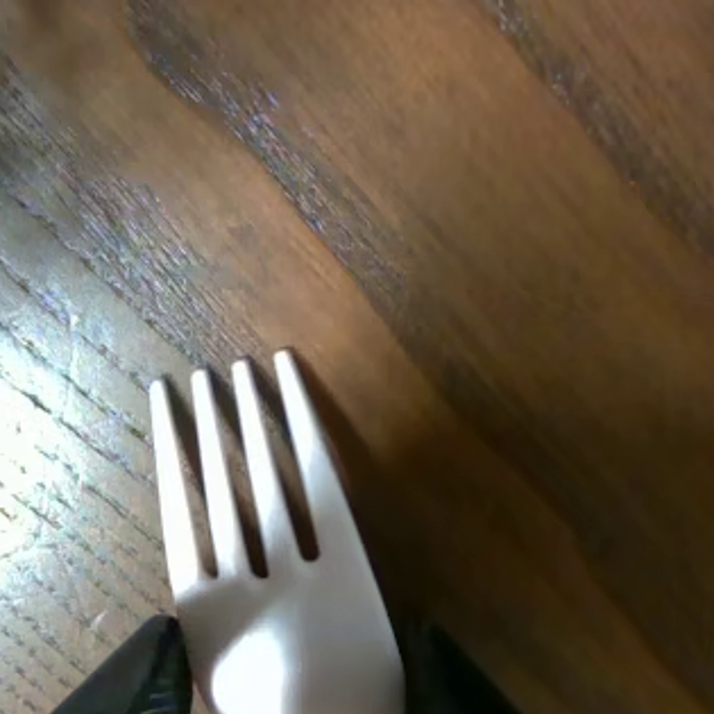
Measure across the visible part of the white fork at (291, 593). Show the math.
Real size ≈ 2.5 cm
Edge pixels: (182, 623), (370, 573)
Apparent size = √((370 − 182)² + (623 − 573)²) = 195 px
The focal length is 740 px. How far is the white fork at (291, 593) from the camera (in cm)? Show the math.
Distance from the camera = focal length × real size / apparent size = 740 × 2.5 / 195 = 9.5 cm
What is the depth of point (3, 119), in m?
0.08
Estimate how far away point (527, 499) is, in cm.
9.0
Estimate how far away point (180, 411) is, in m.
0.09
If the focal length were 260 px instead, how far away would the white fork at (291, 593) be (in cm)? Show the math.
Distance from the camera = focal length × real size / apparent size = 260 × 2.5 / 195 = 3.3 cm
